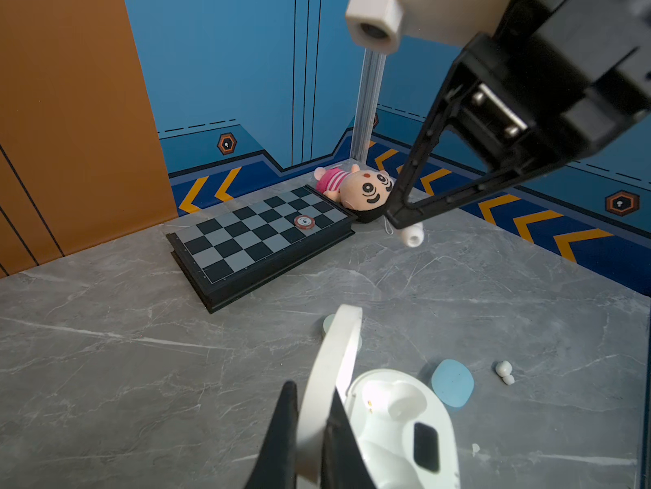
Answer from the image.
### What distance is the chip at (x=305, y=221) from the camera at? Answer in cm.
51.9 cm

### Is point (x=40, y=394) more than 50 cm from where the picture was taken? (yes/no)
no

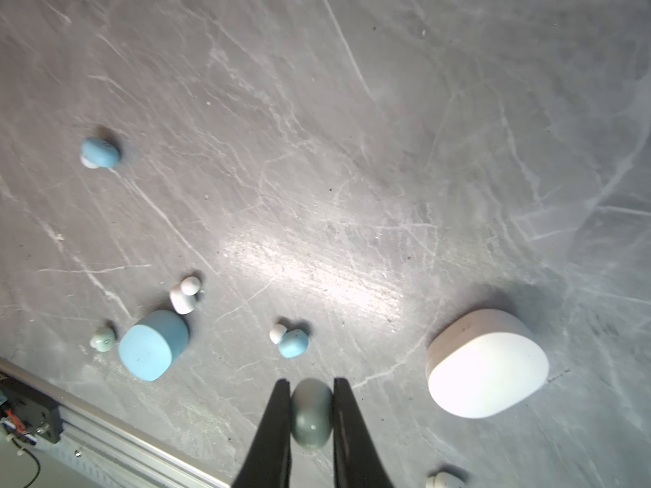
### What distance is the earbuds at (x=293, y=343) from the camera at? Answer in cm.
18.2 cm

### Is the table at (x=353, y=147) more than 6.6 cm from where the picture was taken? (yes/no)
yes

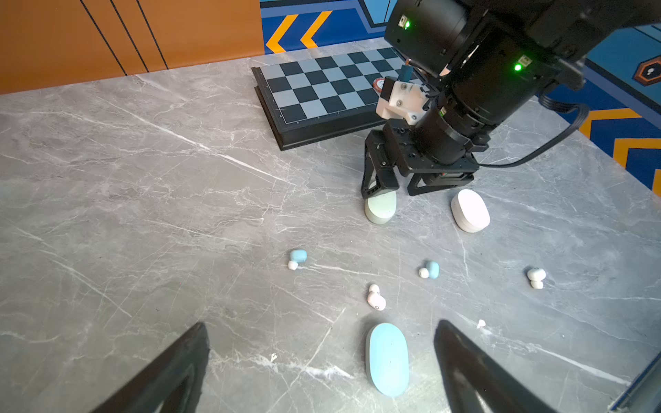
### What distance is the earbuds at (x=376, y=297) from the camera at? Answer in cm.
27.2 cm

### Is the blue case at (x=387, y=359) more than 9.8 cm from where the picture was taken? (yes/no)
yes

